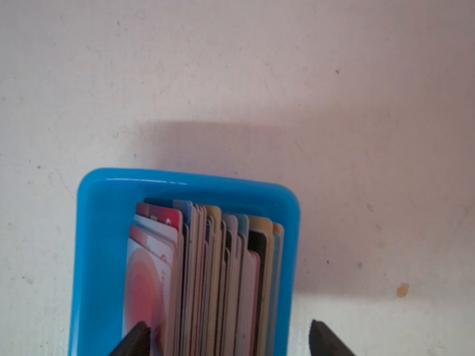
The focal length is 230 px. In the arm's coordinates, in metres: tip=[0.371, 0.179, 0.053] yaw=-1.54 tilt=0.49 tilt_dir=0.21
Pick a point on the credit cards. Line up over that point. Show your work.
Credit cards: at (213, 283)
Going straight down, the gripper lands at: (223, 335)
Gap right in the image ≈ -0.002 m
Gap up in the image ≈ 0.022 m
Image right, in the arm's axes = (cos(yaw), sin(yaw)) = (cos(-1.54), sin(-1.54)) = (0.031, -1.000)
Image up, in the arm's axes = (-sin(yaw), cos(yaw)) = (1.000, 0.031)
Move = gap right × image right + gap up × image up = -0.002 × (0.031, -1.000) + 0.022 × (1.000, 0.031) = (0.022, 0.003) m
Target = tip + move = (0.371, 0.179) + (0.022, 0.003) = (0.393, 0.182) m
Distance to move = √(0.022² + 0.003²) = 0.022 m
Lined up to begin with (within 0.02 m)? 0.022 ≥ 0.02, so no
